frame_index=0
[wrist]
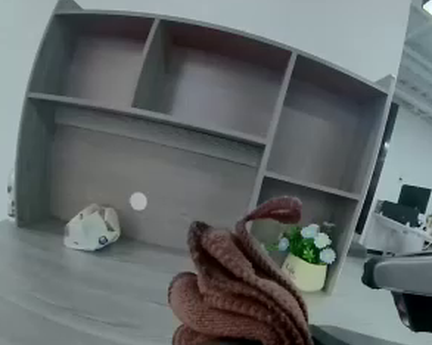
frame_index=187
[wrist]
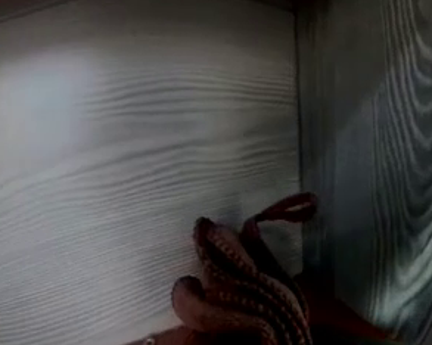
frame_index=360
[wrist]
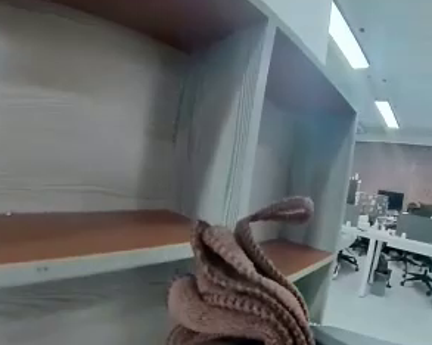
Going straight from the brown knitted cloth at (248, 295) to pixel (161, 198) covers twenty-two centimetres.
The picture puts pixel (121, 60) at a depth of twenty-five centimetres.
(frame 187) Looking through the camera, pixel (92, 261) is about twelve centimetres away.
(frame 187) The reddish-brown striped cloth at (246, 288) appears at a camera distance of eight centimetres.
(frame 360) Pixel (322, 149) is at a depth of forty centimetres.
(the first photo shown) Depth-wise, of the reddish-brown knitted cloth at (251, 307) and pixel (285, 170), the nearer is the reddish-brown knitted cloth at (251, 307).
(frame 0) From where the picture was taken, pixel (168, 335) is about thirty-one centimetres away.
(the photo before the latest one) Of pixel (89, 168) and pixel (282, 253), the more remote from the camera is pixel (282, 253).
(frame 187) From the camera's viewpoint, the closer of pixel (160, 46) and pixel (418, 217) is pixel (418, 217).
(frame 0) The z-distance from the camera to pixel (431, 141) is two hundred seventy-six centimetres.
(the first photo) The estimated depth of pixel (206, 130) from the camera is fifty-one centimetres.
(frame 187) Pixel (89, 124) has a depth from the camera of eleven centimetres.
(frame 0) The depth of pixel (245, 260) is nine centimetres.
